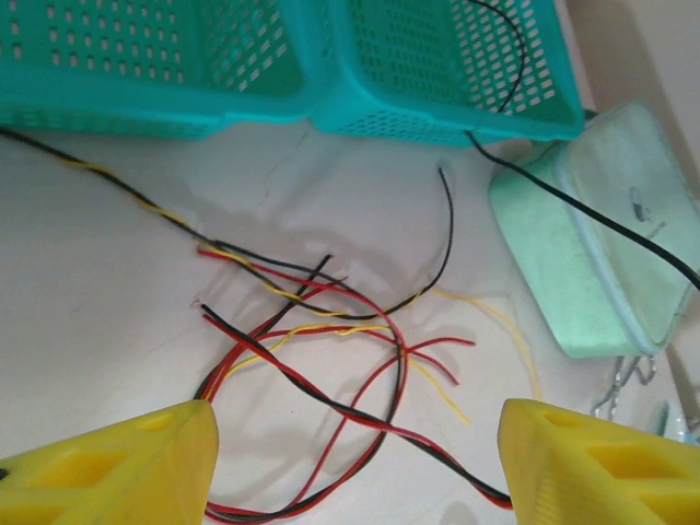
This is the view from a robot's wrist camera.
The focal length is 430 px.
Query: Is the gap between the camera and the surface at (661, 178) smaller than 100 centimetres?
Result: yes
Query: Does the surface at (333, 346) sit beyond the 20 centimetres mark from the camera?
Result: yes
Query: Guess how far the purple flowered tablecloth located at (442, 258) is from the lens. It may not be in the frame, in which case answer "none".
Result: none
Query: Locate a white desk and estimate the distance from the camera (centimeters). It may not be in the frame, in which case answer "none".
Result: (98, 295), 24.6 centimetres
